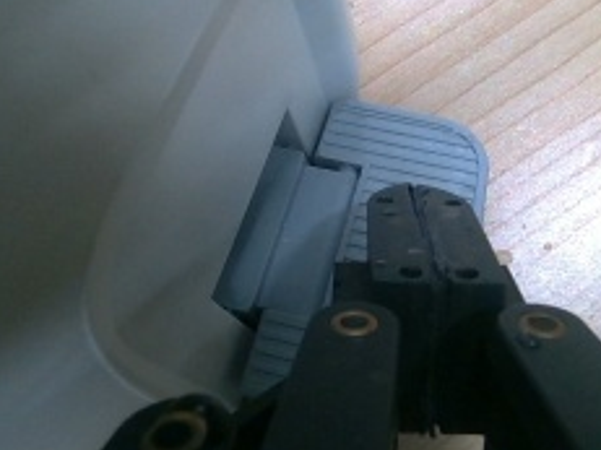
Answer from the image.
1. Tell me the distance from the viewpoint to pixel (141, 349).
around 2.8 in
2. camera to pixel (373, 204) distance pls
around 3.8 in
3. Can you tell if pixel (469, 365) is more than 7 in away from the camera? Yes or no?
no
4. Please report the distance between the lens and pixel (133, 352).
around 2.7 in
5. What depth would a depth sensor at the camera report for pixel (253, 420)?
around 2.4 in
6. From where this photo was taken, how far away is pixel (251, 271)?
around 4.0 in
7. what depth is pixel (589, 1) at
around 5.8 in
